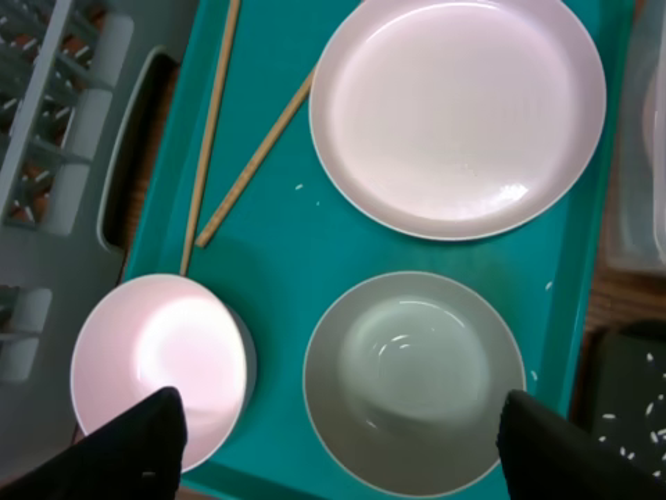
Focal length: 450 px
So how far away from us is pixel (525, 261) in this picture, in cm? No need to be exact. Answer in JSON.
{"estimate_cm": 28}
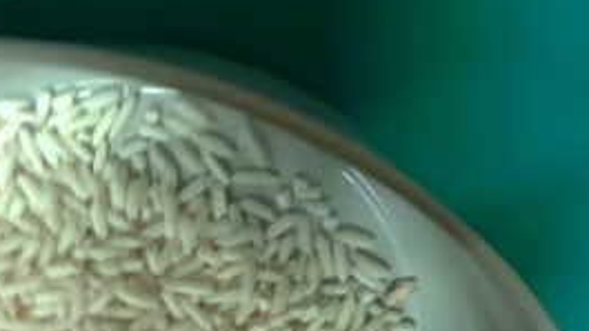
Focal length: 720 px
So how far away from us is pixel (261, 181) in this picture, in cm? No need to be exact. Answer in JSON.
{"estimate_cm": 11}
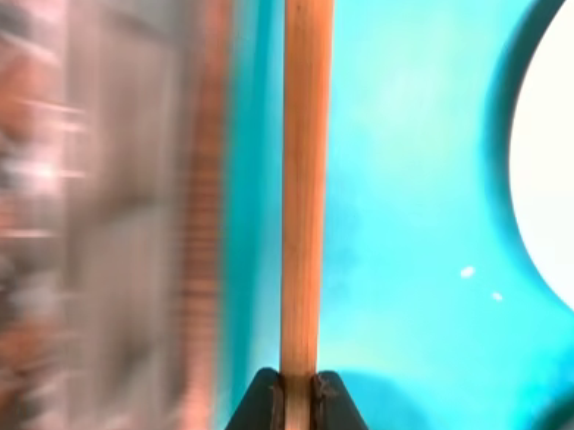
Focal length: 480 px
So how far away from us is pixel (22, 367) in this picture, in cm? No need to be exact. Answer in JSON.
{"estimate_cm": 21}
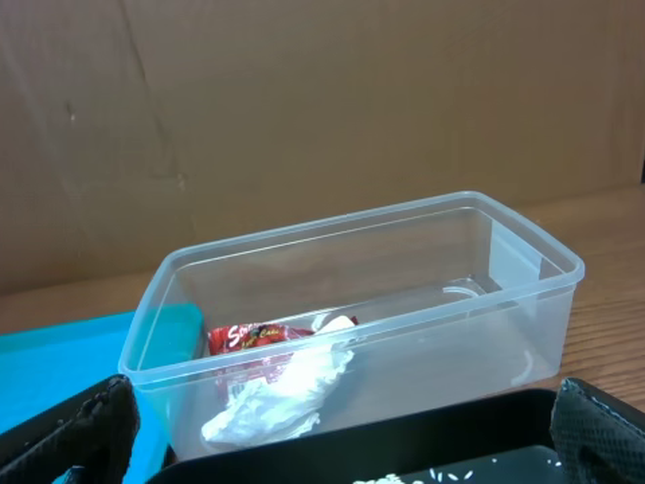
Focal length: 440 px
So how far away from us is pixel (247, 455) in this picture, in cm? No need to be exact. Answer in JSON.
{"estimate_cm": 27}
